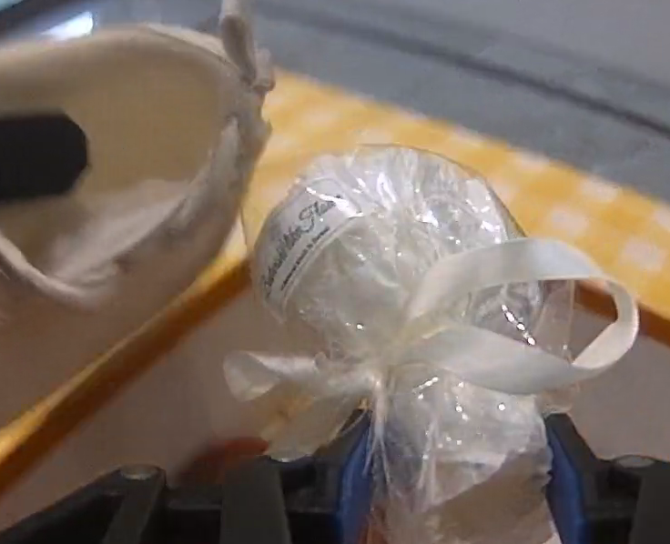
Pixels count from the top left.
Operator: What's the distance to the spot at 82,421 from the camera position (cm)?
Robot: The spot at 82,421 sits about 25 cm away.
Operator: Is the spot at 569,124 further away from the camera than the spot at 413,321? (yes/no)
Robot: Yes
Operator: Range to the spot at 573,97 (cm)?
Robot: Somewhere near 149 cm.
Operator: Which one is farther, camera-wise: the spot at 370,51 or the spot at 530,462?
Robot: I'd go with the spot at 370,51.
Operator: Checking: how far is the spot at 155,87 from my camera right now (cm)?
Robot: It's 13 cm away.
